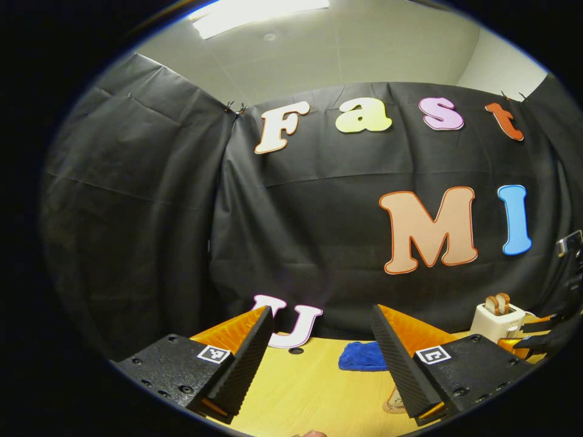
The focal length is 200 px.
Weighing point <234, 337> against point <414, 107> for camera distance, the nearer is point <234, 337>.
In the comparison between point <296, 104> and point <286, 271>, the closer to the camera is point <286, 271>.
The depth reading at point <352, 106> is 69.8 cm.
